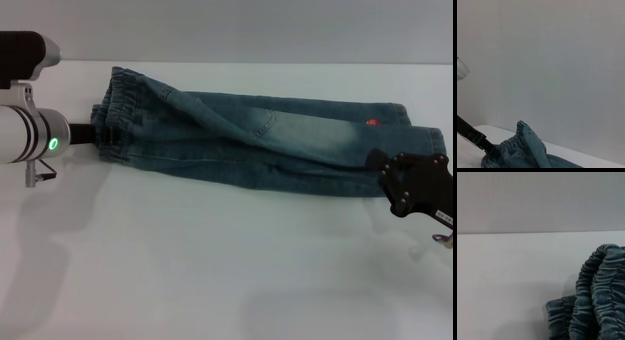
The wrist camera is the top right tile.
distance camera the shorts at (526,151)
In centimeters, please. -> 47.3 cm
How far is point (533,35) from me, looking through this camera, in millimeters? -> 643 mm
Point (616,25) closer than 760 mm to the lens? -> yes
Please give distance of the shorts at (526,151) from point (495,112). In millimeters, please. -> 399 mm
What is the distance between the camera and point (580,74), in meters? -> 0.541 m
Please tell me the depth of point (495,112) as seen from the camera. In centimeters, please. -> 84.1 cm
